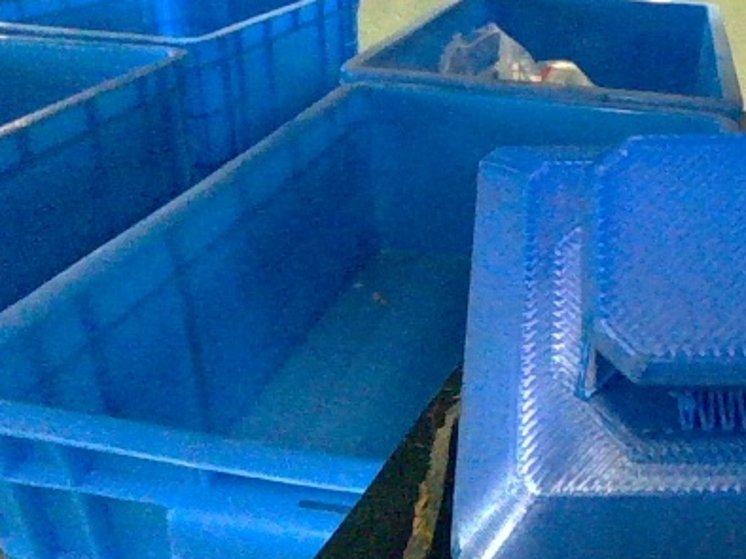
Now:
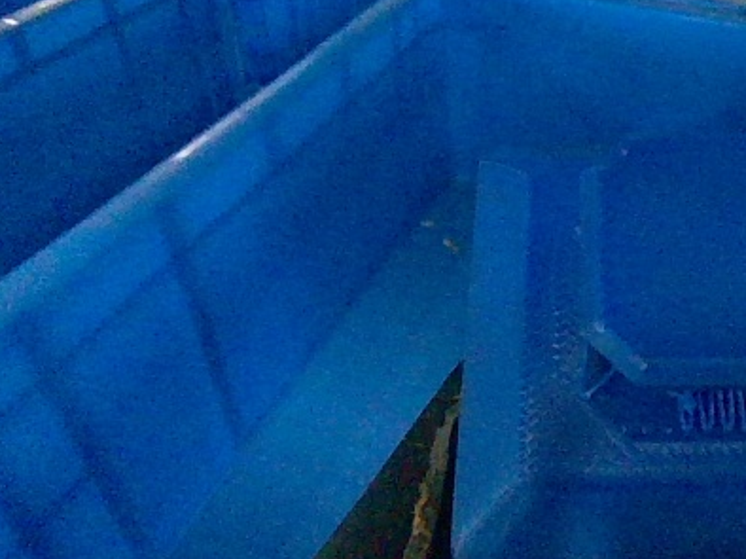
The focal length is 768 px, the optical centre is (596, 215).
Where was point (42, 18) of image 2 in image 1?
[42, 121]
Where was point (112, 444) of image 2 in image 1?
[131, 409]
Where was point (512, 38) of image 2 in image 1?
[424, 130]
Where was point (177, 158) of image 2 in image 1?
[177, 199]
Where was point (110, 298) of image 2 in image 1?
[137, 292]
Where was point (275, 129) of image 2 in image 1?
[246, 187]
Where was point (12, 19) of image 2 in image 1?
[20, 122]
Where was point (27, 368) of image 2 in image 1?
[85, 332]
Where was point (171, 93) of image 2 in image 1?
[134, 190]
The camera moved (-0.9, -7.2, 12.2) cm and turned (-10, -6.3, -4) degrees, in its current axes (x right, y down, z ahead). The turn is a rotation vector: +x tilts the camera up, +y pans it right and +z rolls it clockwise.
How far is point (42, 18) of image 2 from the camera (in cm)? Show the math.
In image 1: (42, 121)
Lens distortion: small
With the camera's turn undone = (42, 121) rotated by (10, 6.3, 4) degrees = (155, -43)
Disparity in x = 155 - 42 = 113 px
Pixels from centre = 155 - 596 = -441 px
Depth = (focal length · move right - pixels from centre · move ahead) / disparity = (768 · (-0.9) - (-441) · 12.2) / 113 = (-691.2 - (-5380.2)) / 113 = 4689 / 113 = 41.5 cm
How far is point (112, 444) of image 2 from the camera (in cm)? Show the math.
In image 1: (131, 409)
Lens distortion: small
With the camera's turn undone = (131, 409) rotated by (10, 6.3, 4) degrees = (242, 237)
Disparity in y = 237 - 444 = -207 px
Pixels from centre = 237 - 215 = 22 px
Depth = (focal length · move down - pixels from centre · move ahead) / disparity = (768 · (-7.2) - 22 · 12.2) / (-207) = (-5529.6 - 268.4) / (-207) = -5798 / (-207) = 28.0 cm
